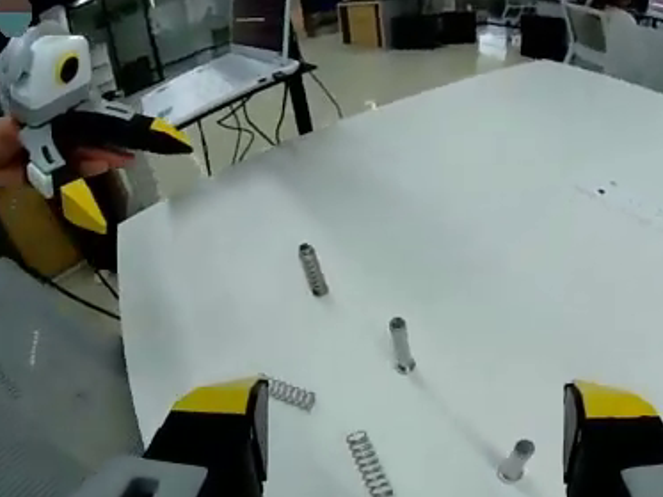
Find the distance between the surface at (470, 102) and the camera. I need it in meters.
~0.690 meters.

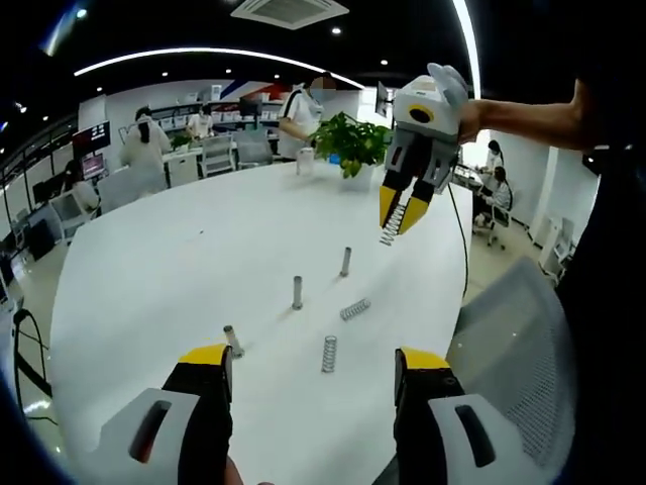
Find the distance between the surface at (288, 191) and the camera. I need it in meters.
~0.803 meters.

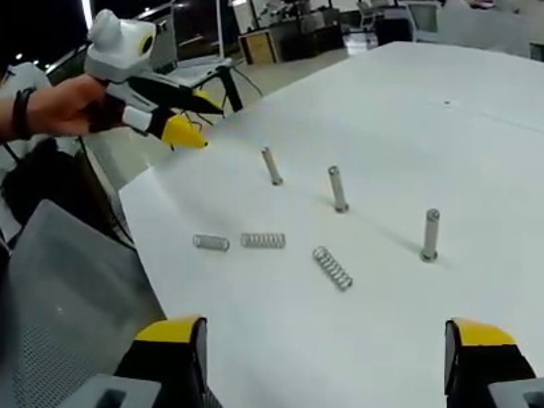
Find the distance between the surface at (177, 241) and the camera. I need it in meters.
~0.383 meters.

